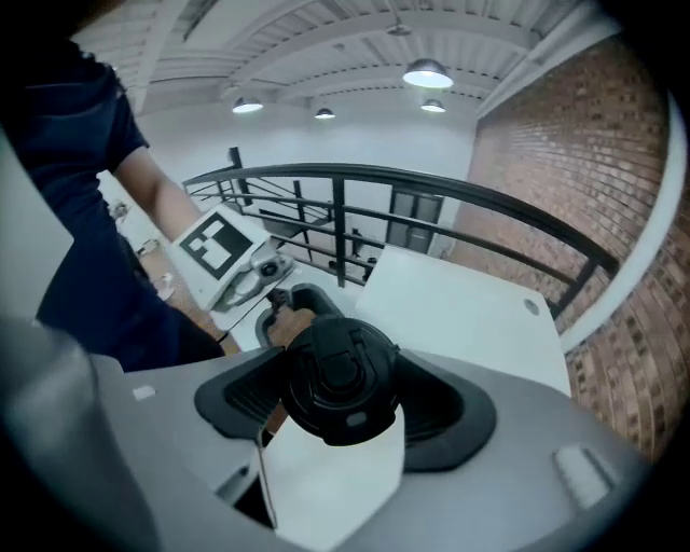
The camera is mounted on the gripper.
If you measured straight from point (337, 377) to point (384, 287) with a ruler, what would you get?

13.0 in.

Looking at this photo, what's the depth of point (432, 145)?

140.6 in.

is the camera less than 40 in away from point (384, 287)
Answer yes or no.

Yes.

Please determine how far apart point (230, 294) and point (432, 145) are.

222.9 in.

Looking at this photo, is point (414, 196) farther from the camera than point (230, 294)? Answer yes or no.

Yes.

In the actual world, point (326, 168) is how far from point (308, 153)?

221.6 in.

